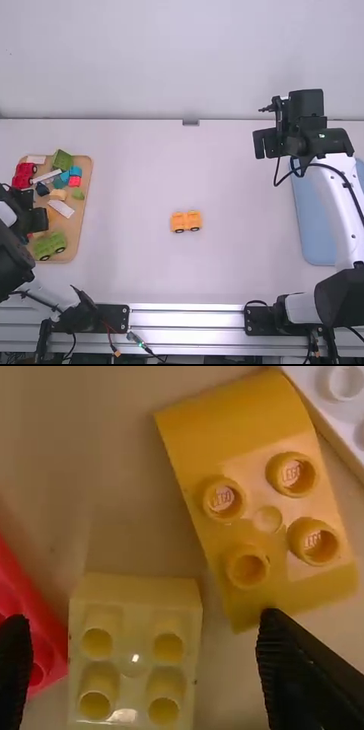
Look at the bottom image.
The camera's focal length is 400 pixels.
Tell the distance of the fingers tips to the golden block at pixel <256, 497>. I'd put it at 0.042m.
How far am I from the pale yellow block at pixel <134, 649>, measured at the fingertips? roughly 0.005m
